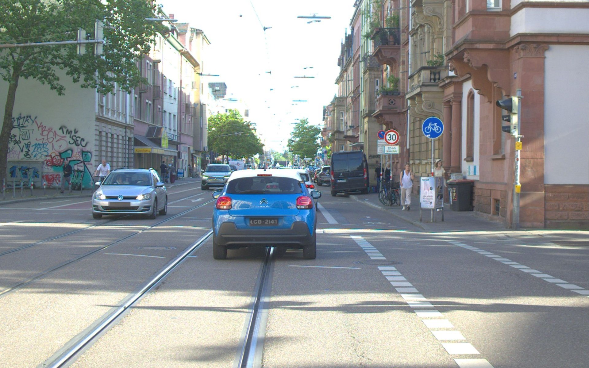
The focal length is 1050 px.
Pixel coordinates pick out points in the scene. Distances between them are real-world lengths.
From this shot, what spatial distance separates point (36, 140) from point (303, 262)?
4822 cm

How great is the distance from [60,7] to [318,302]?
53.5 metres

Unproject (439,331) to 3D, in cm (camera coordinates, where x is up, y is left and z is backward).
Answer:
(-138, -135, -967)

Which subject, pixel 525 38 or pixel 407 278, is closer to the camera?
pixel 407 278

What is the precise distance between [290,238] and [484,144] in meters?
21.0

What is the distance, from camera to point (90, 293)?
1252cm

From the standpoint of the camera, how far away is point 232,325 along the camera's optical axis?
1023 cm

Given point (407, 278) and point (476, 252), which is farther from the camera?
point (476, 252)

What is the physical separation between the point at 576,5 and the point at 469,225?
6182 mm

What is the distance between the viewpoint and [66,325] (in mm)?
9920

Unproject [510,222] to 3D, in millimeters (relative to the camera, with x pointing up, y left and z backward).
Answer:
(-1130, -5861, -28226)

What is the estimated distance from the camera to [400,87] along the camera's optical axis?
59.1m

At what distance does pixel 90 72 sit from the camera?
52623mm

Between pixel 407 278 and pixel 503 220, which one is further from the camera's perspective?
pixel 503 220

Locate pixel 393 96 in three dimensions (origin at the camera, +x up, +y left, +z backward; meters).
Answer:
(4.62, -5.63, -58.64)

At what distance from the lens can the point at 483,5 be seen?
28.0 m

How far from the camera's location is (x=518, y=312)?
10978mm

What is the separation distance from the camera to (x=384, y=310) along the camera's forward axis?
1113cm

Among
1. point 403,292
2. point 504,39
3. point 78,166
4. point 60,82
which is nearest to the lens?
point 403,292

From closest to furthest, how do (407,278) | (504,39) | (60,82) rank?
(407,278) → (504,39) → (60,82)

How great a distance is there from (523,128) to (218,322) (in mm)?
16371

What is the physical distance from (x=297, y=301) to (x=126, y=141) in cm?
5991

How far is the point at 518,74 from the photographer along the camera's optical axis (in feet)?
92.0
